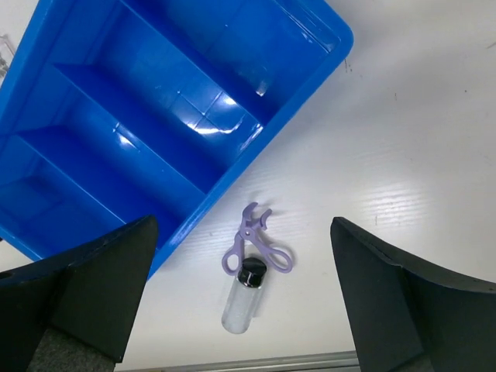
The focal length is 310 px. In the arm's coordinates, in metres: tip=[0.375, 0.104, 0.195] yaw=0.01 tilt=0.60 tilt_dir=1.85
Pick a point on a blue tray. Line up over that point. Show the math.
Blue tray: at (140, 104)
Where the gripper would land: (281, 153)
Offset right in the image ~ -0.144 m
Offset up in the image ~ 0.049 m
Image right, in the arm's axes = (cos(yaw), sin(yaw)) = (cos(0.01), sin(0.01)) = (1.000, 0.010)
Image up, in the arm's axes = (-sin(yaw), cos(yaw)) = (-0.010, 1.000)
Move = offset right * image right + offset up * image up = -0.144 * (1.000, 0.010) + 0.049 * (-0.010, 1.000) = (-0.144, 0.048) m
New position = tip + move = (0.375, 0.104) + (-0.144, 0.048) = (0.231, 0.152) m
Length of the move = sqrt((-0.144)**2 + 0.048**2) = 0.152 m
Already lined up (within 0.02 m)? 0.152 >= 0.02, so no
